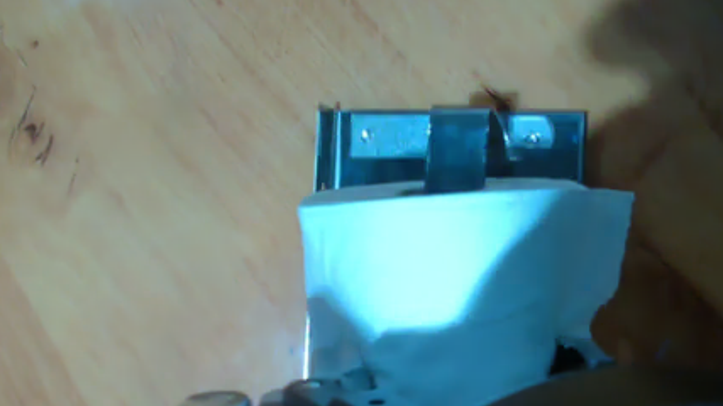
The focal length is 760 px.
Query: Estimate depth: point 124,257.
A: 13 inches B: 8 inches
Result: A
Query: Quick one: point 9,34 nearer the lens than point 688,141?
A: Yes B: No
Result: B
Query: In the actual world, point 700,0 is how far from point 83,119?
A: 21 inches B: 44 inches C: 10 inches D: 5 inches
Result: C
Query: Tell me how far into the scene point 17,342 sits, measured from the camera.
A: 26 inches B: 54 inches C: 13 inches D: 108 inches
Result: C
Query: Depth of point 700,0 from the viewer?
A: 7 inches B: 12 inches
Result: B
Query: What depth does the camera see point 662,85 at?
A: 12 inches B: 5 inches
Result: A
